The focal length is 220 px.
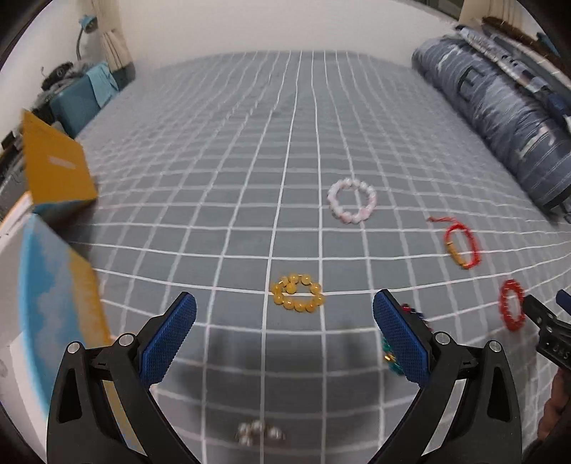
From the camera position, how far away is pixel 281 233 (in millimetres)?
233

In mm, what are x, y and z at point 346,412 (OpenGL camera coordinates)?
(50, -143, -127)

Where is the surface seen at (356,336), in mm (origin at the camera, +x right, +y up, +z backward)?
(62, -87, -166)

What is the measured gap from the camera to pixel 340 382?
0.470 ft

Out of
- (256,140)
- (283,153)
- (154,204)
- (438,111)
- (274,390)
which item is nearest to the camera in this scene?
(274,390)

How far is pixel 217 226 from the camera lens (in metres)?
0.242

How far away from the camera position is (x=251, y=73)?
61.8 cm

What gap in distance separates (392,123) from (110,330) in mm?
635

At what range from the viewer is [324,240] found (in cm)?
22.8

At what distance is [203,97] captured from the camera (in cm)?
53.3

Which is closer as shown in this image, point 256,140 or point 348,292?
point 348,292

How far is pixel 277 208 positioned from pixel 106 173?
387 millimetres

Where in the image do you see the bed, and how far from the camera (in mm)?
(249, 160), 321 mm

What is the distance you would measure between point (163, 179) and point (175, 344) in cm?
29.5

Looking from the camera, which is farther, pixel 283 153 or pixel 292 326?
pixel 283 153

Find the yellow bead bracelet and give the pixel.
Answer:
[297,293]

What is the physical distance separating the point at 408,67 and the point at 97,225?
1254mm

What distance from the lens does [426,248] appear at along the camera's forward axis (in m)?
0.217

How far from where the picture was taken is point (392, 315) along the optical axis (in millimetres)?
85
